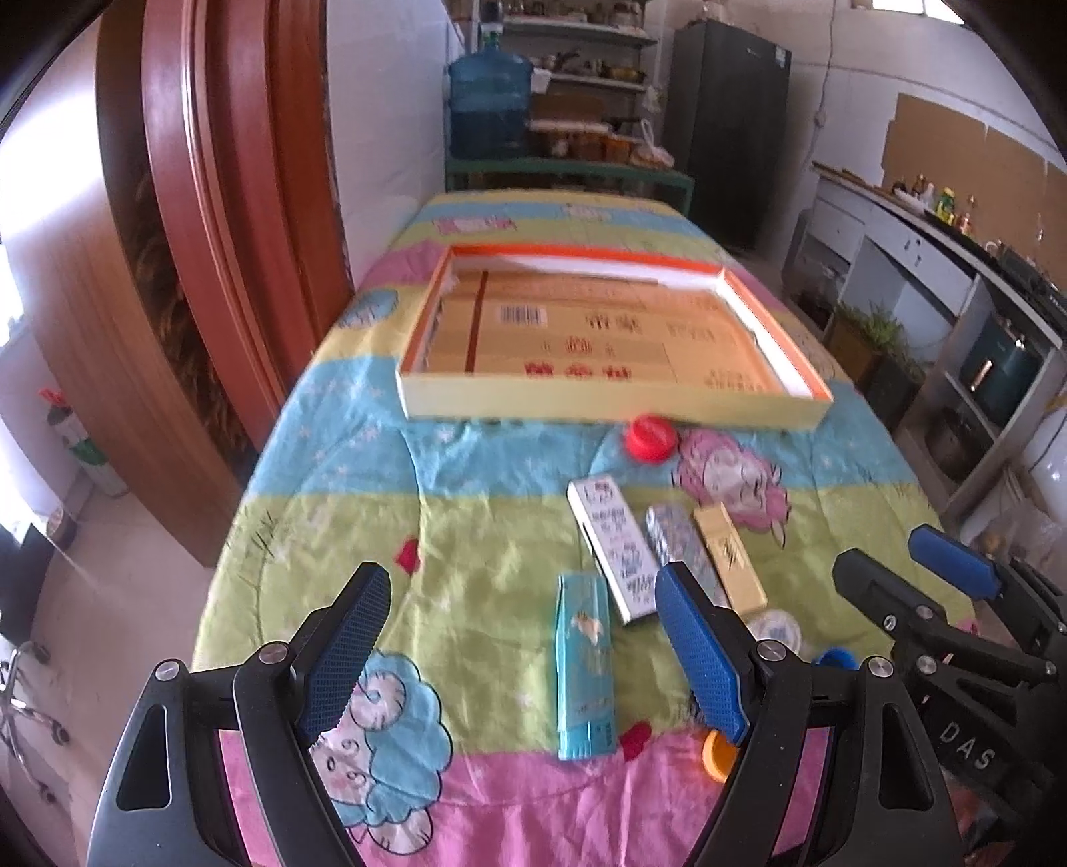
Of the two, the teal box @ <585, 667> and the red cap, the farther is the red cap.
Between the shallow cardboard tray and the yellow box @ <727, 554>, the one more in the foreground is the yellow box.
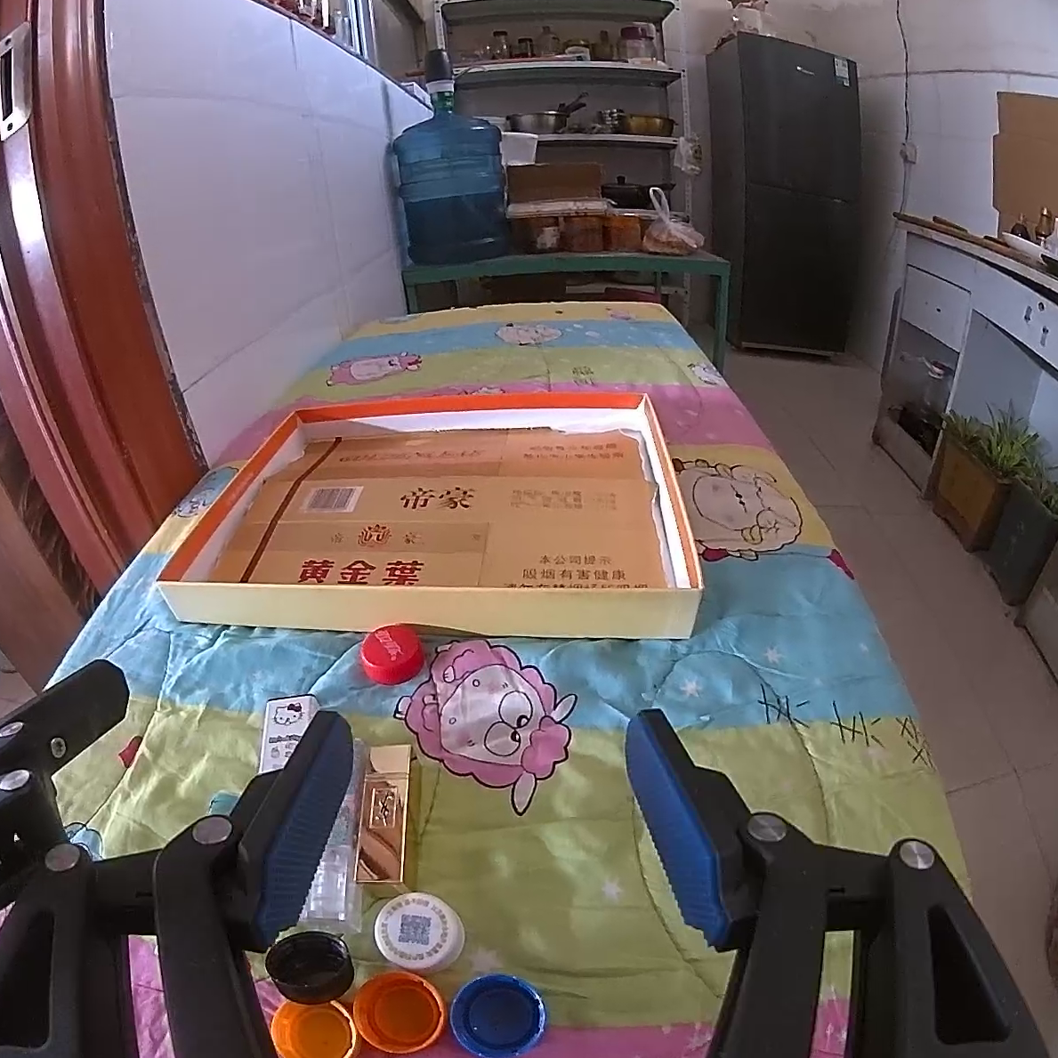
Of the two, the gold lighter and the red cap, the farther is the red cap.
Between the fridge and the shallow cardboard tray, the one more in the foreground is the shallow cardboard tray.
